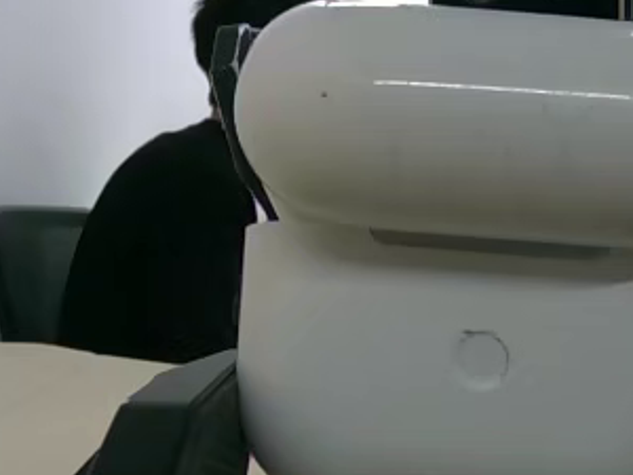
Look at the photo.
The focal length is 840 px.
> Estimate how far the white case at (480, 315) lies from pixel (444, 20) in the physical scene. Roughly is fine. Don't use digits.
three centimetres
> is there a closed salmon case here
no
